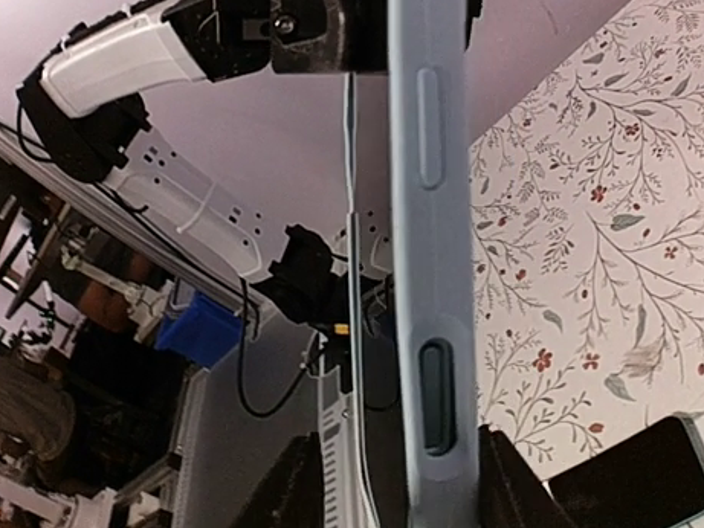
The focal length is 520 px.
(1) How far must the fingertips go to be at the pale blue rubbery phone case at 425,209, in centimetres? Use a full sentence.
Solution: Distance from the claw tips to the pale blue rubbery phone case at 425,209 is estimated at 5.3 centimetres.
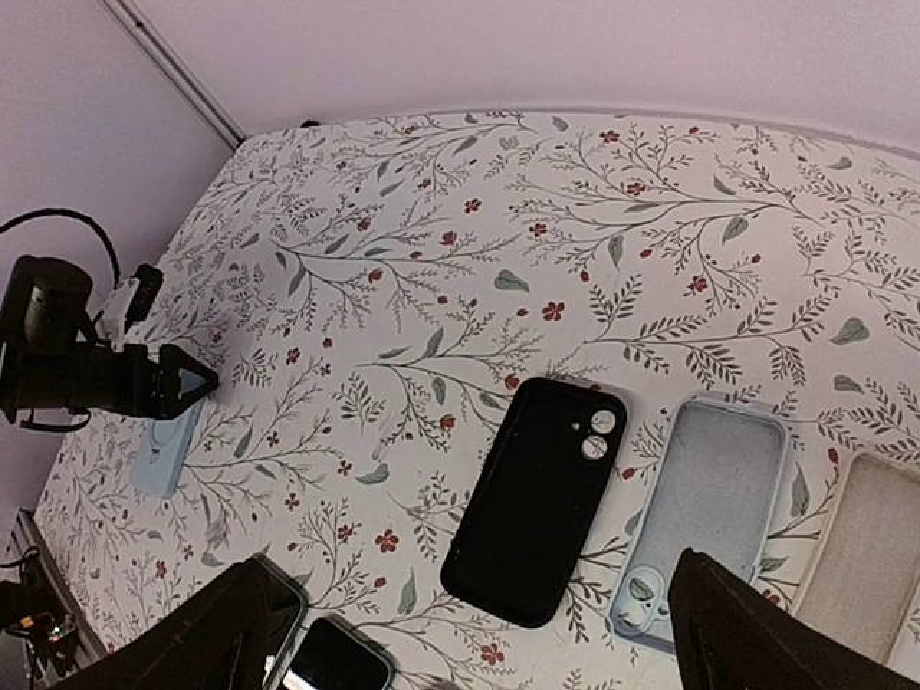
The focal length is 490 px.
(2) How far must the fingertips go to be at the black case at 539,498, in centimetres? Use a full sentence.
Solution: Distance from the claw tips to the black case at 539,498 is estimated at 20.5 centimetres.
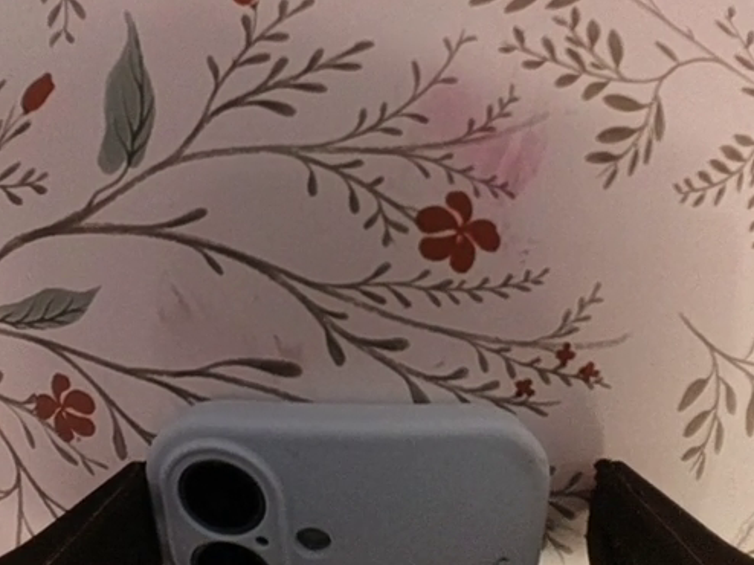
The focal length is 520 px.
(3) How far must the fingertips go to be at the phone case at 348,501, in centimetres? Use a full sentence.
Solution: Distance from the claw tips to the phone case at 348,501 is estimated at 1.2 centimetres.
